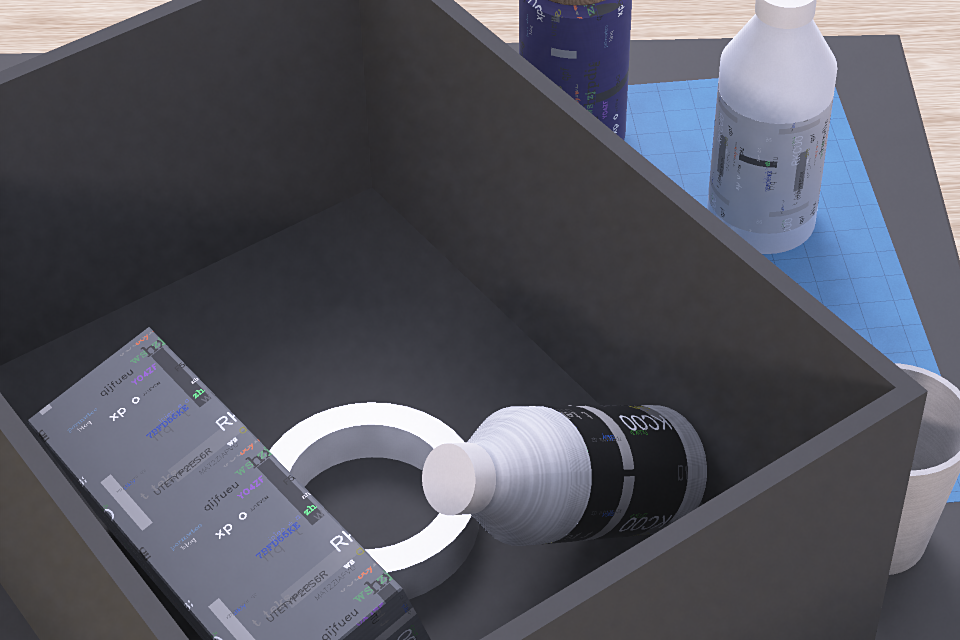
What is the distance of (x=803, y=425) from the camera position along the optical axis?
2.807 ft

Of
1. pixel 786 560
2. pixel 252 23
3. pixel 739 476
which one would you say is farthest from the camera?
pixel 252 23

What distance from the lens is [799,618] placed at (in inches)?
32.99

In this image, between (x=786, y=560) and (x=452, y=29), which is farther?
(x=452, y=29)

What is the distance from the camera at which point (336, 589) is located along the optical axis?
0.797m

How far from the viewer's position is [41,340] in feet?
3.410

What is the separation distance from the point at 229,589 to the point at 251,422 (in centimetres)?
20.1

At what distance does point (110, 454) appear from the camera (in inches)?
34.14

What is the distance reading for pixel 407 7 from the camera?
992 millimetres

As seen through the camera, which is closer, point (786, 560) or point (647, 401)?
point (786, 560)

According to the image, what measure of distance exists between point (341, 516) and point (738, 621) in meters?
0.231

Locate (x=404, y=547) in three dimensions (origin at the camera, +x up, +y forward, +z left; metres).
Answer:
(-0.103, 0.915, 0.034)

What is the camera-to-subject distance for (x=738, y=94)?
3.351 ft

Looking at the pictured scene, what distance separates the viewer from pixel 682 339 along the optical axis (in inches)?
35.81

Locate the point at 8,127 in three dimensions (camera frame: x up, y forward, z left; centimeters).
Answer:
(9.0, 94.5, 22.1)

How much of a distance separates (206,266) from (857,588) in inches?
16.02

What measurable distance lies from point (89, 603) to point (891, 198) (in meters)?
0.537

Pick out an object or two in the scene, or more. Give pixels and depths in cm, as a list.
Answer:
- bottle [571, 473]: 85.1 cm
